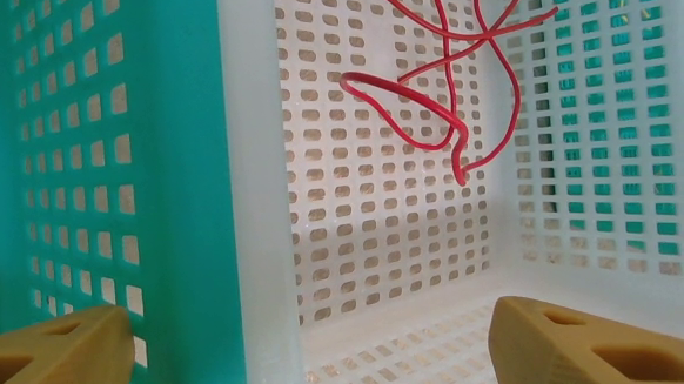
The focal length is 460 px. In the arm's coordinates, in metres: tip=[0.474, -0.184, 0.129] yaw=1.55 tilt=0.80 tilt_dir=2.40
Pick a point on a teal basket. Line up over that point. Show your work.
Teal basket: at (76, 85)
Spot straight below the gripper: (300, 317)
Offset right in the picture ≈ -0.040 m
Offset up in the picture ≈ 0.052 m
Picture right, in the arm's axes = (cos(yaw), sin(yaw)) = (cos(1.55), sin(1.55)) = (0.021, 1.000)
Picture up, in the arm's axes = (-sin(yaw), cos(yaw)) = (-1.000, 0.021)
Move = offset right × picture right + offset up × picture up = -0.040 × (0.021, 1.000) + 0.052 × (-1.000, 0.021) = (-0.053, -0.039) m
Goal = tip + move = (0.474, -0.184) + (-0.053, -0.039) = (0.421, -0.223) m
Length of the move = √((-0.053)² + (-0.039)²) = 0.066 m
Lined up before the move (within 0.02 m)? 0.066 ≥ 0.02, so no
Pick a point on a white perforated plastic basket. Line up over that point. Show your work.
White perforated plastic basket: at (403, 256)
Spot straight below the gripper: (300, 317)
Offset right in the picture ≈ 0.131 m
Offset up in the picture ≈ -0.003 m
Picture right, in the arm's axes = (cos(yaw), sin(yaw)) = (cos(1.55), sin(1.55)) = (0.021, 1.000)
Picture up, in the arm's axes = (-sin(yaw), cos(yaw)) = (-1.000, 0.021)
Move = offset right × picture right + offset up × picture up = 0.131 × (0.021, 1.000) + (-0.003) × (-1.000, 0.021) = (0.006, 0.131) m
Goal = tip + move = (0.474, -0.184) + (0.006, 0.131) = (0.480, -0.053) m
Length of the move = √(0.006² + 0.131²) = 0.131 m
Lined up before the move (within 0.02 m)? 0.131 ≥ 0.02, so no
